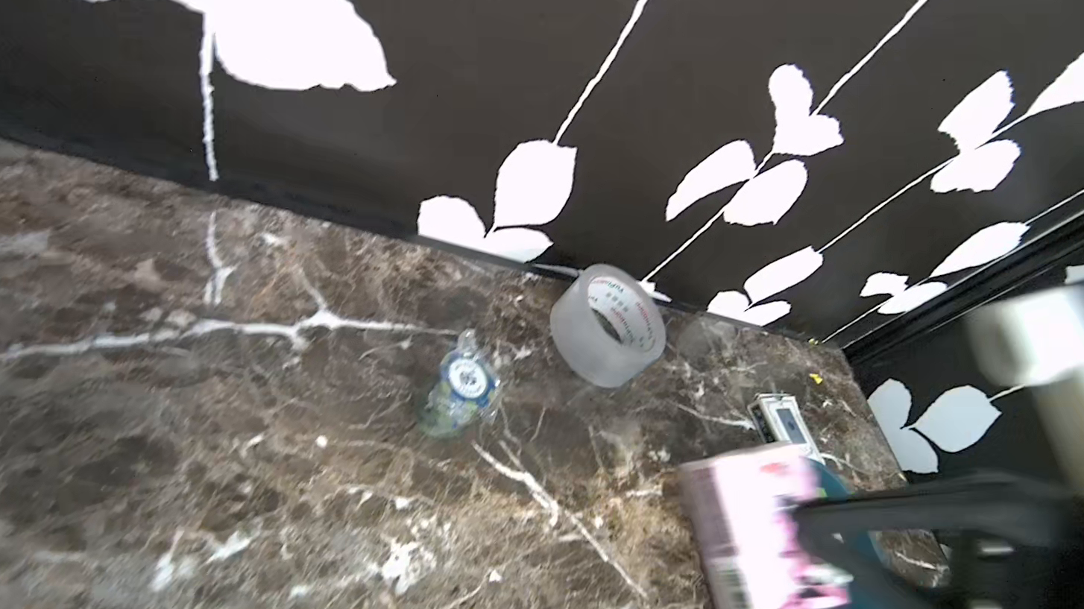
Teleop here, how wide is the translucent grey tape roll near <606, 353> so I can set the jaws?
About 9.4 cm across.

